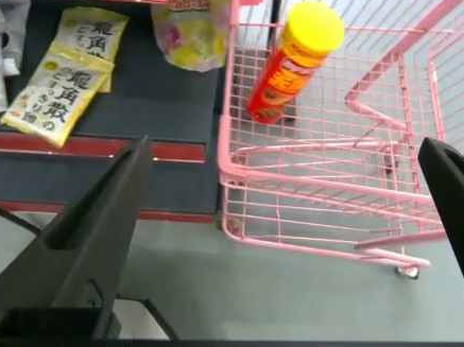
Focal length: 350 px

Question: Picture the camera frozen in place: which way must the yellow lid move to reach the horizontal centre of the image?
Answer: left

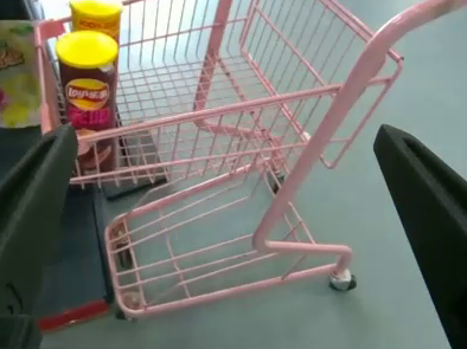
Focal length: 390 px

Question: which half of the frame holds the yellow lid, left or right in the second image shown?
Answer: left

